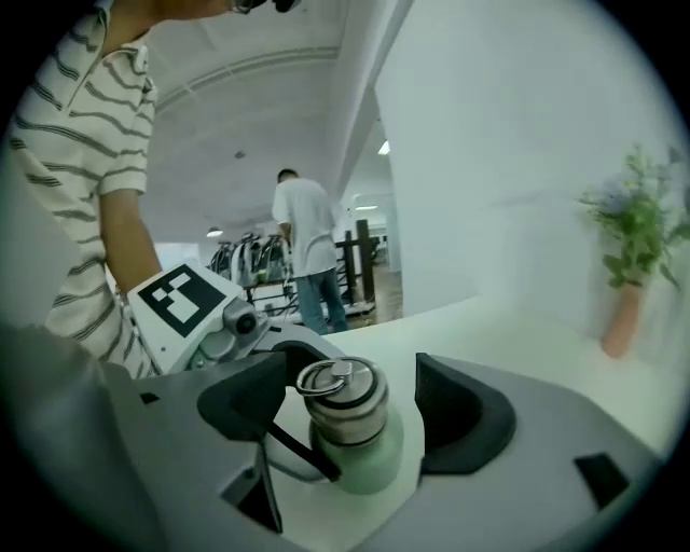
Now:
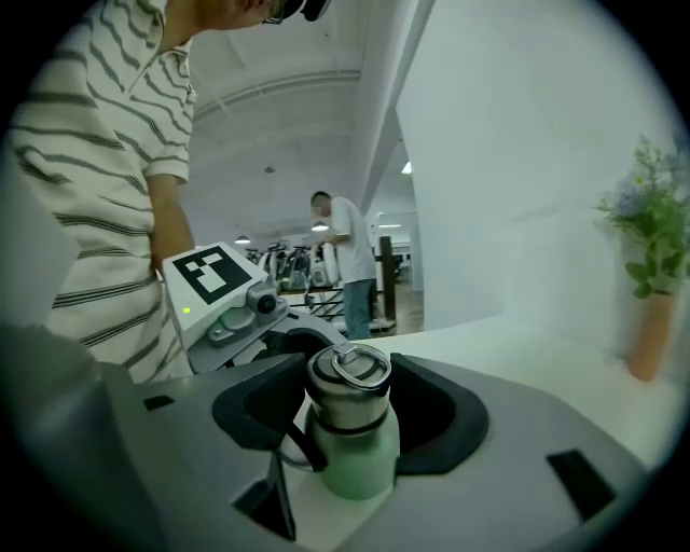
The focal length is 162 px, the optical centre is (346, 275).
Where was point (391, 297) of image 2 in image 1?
[370, 279]
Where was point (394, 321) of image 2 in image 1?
[373, 304]
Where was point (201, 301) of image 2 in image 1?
[176, 335]
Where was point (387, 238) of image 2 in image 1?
[364, 222]
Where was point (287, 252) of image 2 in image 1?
[261, 242]
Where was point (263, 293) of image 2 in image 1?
[241, 313]
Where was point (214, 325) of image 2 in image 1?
[194, 355]
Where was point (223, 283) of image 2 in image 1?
[196, 308]
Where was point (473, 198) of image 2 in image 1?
[452, 184]
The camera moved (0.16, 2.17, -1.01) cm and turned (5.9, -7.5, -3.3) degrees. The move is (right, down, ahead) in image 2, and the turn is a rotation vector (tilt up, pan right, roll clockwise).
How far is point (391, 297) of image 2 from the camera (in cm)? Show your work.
Match in image 1: (370, 279)
Lens distortion: small
Corrected for the turn = (370, 279) rotated by (-5.9, 7.5, 3.3) degrees = (392, 298)
Disparity in x = 392 − 391 = 1 px, too small to triangulate
Estimated depth ≈ 230.7 cm
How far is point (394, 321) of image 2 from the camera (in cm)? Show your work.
Match in image 1: (373, 304)
Lens distortion: small
Corrected for the turn = (373, 304) rotated by (-5.9, 7.5, 3.3) degrees = (394, 325)
Disparity in y = 325 − 321 = 4 px, too small to triangulate
Estimated depth ≈ 229.7 cm
